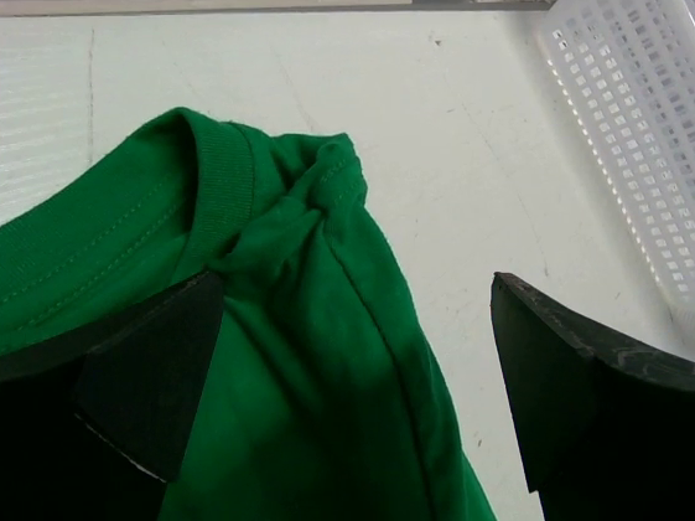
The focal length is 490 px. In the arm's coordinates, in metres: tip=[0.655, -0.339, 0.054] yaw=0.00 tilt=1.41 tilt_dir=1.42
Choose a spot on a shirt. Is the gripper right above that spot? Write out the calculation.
Shirt: pixel (283, 299)
Where the gripper would land: (290, 309)
Gap right in the picture ≈ -0.015 m
Gap up in the picture ≈ -0.004 m
Picture right, in the arm's axes = (cos(yaw), sin(yaw)) = (cos(0.00), sin(0.00)) = (1.000, 0.000)
Picture up, in the arm's axes = (-sin(yaw), cos(yaw)) = (0.000, 1.000)
Move = gap right × picture right + gap up × picture up = -0.015 × (1.000, 0.000) + (-0.004) × (0.000, 1.000) = (-0.015, -0.004) m
Target = tip + move = (0.655, -0.339) + (-0.015, -0.004) = (0.640, -0.343) m
Distance to move = √((-0.015)² + (-0.004)²) = 0.016 m
Lined up (within 0.02 m)? 0.016 < 0.02, so yes
